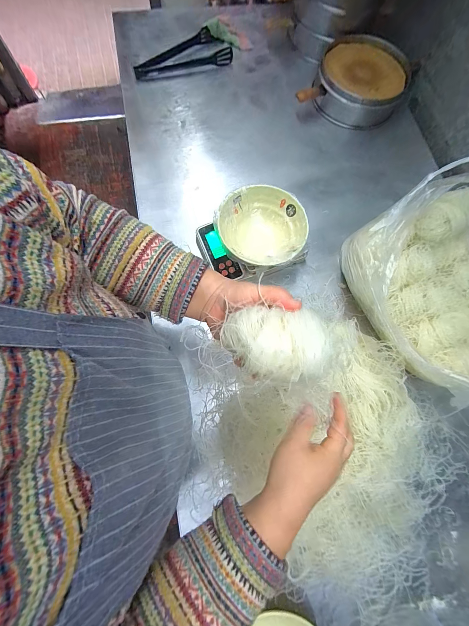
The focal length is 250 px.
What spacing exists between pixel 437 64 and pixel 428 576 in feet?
3.62

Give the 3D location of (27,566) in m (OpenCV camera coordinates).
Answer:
(-0.098, 0.121, 0.121)

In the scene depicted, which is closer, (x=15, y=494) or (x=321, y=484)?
(x=15, y=494)

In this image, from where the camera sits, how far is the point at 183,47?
71.2 centimetres

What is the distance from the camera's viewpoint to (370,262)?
1.476 feet

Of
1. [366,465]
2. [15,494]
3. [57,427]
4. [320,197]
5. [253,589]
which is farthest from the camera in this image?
[320,197]

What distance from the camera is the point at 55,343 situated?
169mm

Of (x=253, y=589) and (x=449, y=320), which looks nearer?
(x=253, y=589)

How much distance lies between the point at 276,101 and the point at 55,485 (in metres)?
0.90

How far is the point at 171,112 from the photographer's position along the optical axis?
684mm

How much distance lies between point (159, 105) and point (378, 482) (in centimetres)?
97.6

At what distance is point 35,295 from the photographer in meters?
0.17

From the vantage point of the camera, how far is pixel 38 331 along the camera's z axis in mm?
161

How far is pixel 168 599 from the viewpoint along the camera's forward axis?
21.6 centimetres

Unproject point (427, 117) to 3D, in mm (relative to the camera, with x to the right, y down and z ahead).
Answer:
(523, -527, 687)

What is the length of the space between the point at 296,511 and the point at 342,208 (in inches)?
24.87

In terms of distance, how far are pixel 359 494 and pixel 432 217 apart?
484 millimetres

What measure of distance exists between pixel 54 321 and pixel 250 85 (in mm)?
866

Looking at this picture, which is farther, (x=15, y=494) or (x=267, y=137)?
(x=267, y=137)

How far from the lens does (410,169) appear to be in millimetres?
632

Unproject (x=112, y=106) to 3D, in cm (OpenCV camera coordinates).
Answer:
(-75.6, -128.0, 157.8)

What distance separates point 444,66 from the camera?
0.62m

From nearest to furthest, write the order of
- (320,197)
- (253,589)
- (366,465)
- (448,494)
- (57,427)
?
1. (57,427)
2. (253,589)
3. (366,465)
4. (448,494)
5. (320,197)
